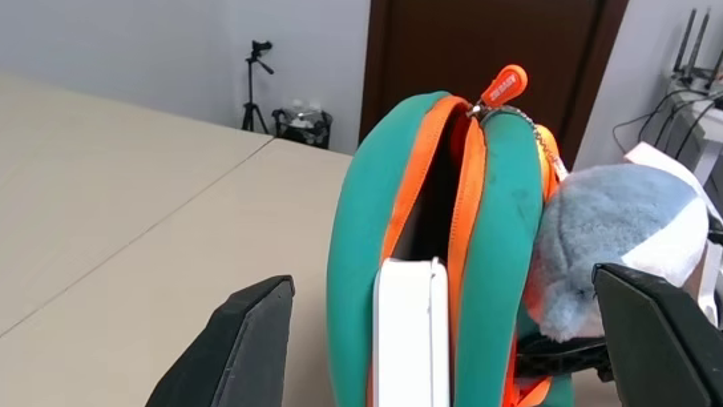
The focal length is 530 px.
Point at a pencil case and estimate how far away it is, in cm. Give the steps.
Location: (411, 366)
Edges: (371, 367), (449, 367)
Apparent size = 449 - 371 = 78 px
Physical size: about 3.0 cm
Depth = focal length * physical size / apparent size = 530 * 3.0 / 78 = 20.4 cm
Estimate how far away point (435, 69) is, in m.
2.239
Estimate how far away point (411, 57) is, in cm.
222.6
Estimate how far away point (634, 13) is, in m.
2.087
